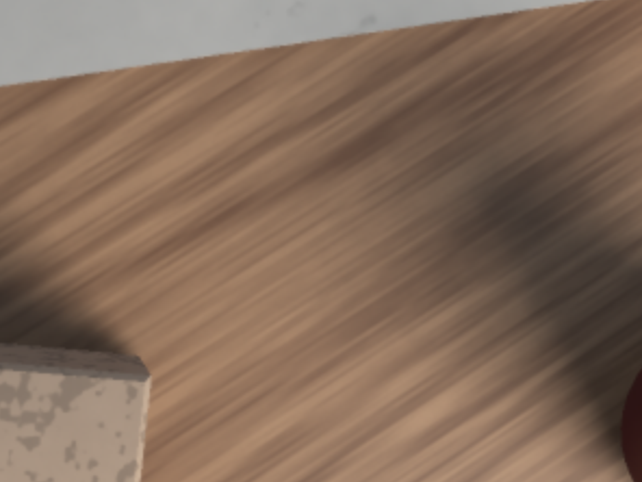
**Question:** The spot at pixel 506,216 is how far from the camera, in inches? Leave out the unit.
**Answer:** 7.4

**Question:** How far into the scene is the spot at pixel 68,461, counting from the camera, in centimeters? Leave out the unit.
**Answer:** 15.3

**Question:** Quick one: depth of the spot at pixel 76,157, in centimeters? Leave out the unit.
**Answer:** 17.4

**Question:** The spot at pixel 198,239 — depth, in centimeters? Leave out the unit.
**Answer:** 17.8

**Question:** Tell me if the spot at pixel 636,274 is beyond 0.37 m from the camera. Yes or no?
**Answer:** No.

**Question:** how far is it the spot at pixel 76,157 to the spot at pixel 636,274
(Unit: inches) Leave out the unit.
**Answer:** 3.5

